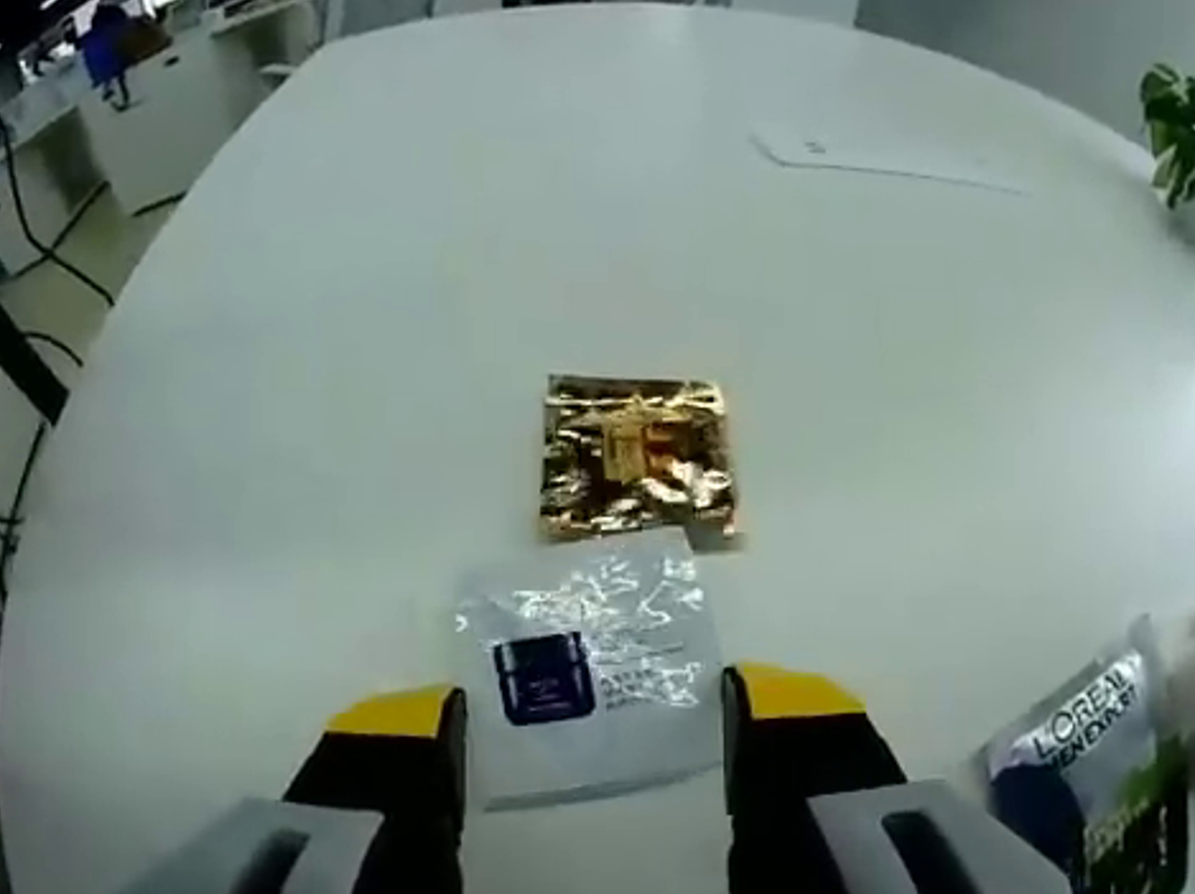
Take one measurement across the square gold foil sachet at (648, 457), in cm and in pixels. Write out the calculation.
Physical size ≈ 6.0 cm
Edges: (546, 457), (727, 457)
Size in the image = 727 − 546 = 181 px
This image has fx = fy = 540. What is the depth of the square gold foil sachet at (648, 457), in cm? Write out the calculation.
Distance = focal length × physical size ÷ size in the image = 540 × 6.0 ÷ 181 = 17.9 cm
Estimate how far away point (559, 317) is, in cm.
21.7
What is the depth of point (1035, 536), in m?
0.154
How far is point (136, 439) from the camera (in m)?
0.182
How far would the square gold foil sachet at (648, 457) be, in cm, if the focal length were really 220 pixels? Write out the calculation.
Distance = focal length × physical size ÷ size in the image = 220 × 6.0 ÷ 181 = 7.3 cm
